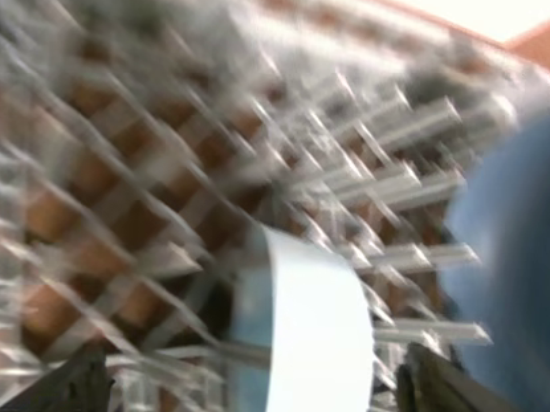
Prompt: How much reach is still needed along the approach axis to get level with the dishwasher rack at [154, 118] (mm)?
Response: 211 mm

Prompt: the move, not forward, that aims the claw at the dishwasher rack (mm)?
Response: 61 mm left / 18 mm up

